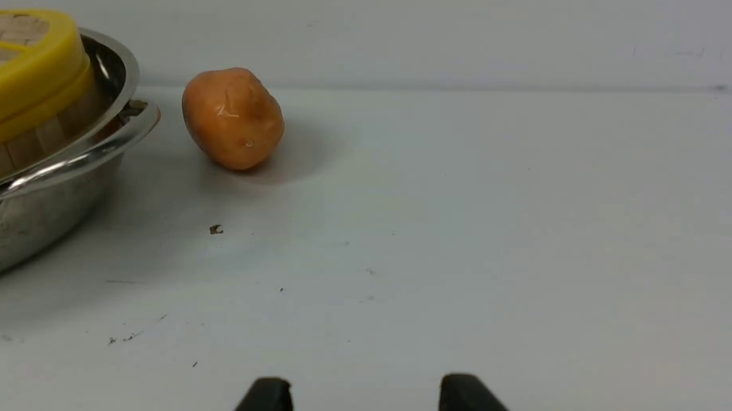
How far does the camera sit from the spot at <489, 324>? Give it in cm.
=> I'd estimate 35.1 cm.
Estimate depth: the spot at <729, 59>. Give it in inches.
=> 21.2 in, roughly.
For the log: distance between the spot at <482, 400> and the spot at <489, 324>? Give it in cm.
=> Close to 25.1 cm.
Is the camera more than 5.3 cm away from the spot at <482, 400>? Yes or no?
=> Yes.
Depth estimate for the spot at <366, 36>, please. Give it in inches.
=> Approximately 22.3 in.
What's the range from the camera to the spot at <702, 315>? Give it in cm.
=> Somewhere near 35.3 cm.
